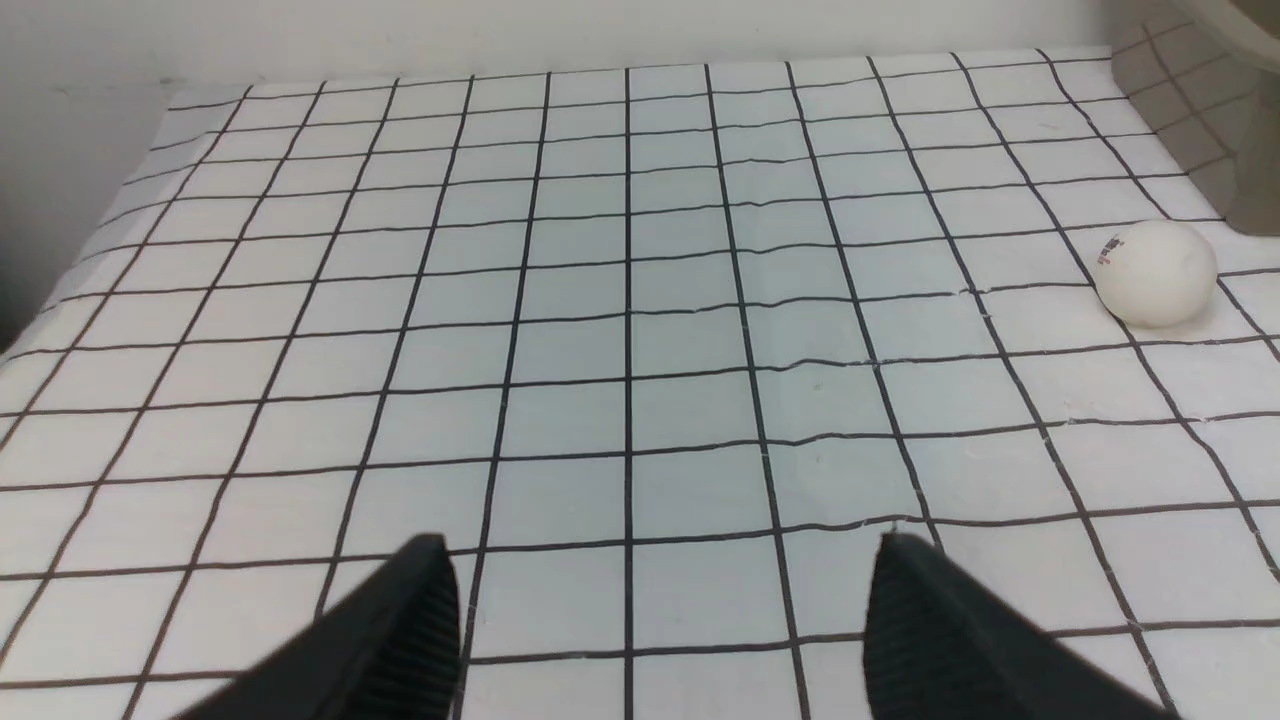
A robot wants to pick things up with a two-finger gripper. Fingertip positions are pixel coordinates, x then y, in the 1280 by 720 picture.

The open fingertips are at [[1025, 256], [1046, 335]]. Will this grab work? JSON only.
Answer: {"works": false, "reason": "misses"}

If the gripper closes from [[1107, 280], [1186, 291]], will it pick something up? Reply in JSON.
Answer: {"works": false, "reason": "too_narrow"}

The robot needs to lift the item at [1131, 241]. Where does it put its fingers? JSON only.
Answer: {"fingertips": [[1085, 261], [1211, 329]]}

